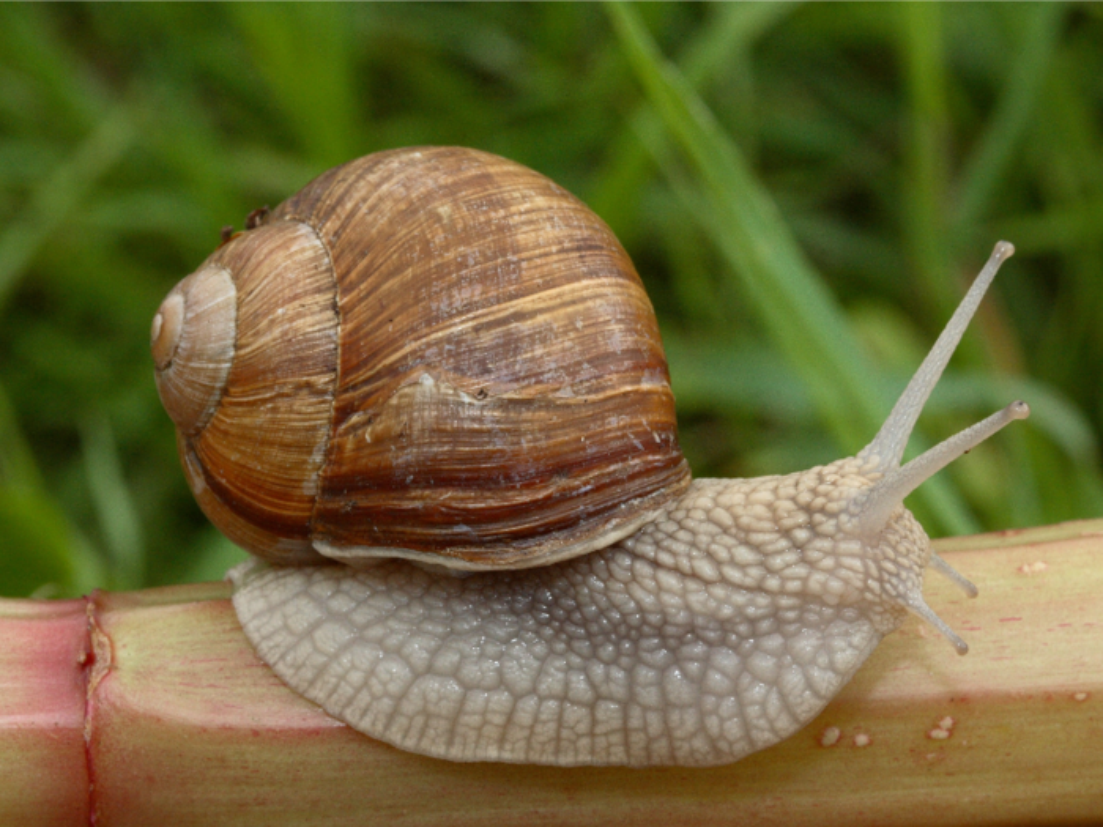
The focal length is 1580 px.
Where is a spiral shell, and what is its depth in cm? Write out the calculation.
Position in the image: (421, 370)
Endpoints: (156, 352), (672, 394)
Size in the image = √((672 - 156)² + (394 - 352)²) = 518 px
Actual size ≈ 3.9 cm
Distance = focal length × actual size / size in the image = 1580 × 3.9 / 518 = 11.9 cm
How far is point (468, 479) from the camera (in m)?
0.116
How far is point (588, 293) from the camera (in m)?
0.119
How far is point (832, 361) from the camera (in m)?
0.144
